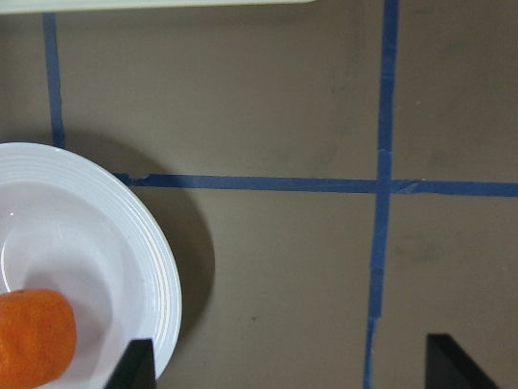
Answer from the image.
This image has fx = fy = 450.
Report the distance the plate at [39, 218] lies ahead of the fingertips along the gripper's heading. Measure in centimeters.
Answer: 18.9 cm
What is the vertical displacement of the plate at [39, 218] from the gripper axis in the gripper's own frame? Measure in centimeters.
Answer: Up: 1.1 cm
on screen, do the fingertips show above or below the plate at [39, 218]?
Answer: Below
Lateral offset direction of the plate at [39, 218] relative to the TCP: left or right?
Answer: Left
